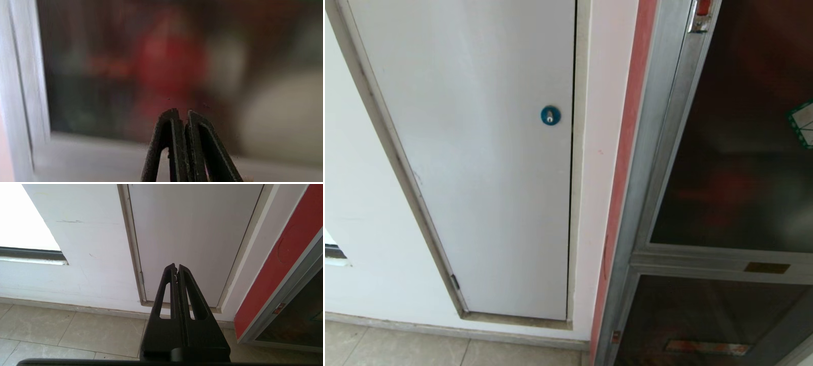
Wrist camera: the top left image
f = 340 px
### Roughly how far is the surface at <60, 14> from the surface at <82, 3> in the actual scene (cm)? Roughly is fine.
3 centimetres.

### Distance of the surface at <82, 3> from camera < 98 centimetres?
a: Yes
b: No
a

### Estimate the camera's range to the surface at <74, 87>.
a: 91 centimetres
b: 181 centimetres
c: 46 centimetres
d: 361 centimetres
c

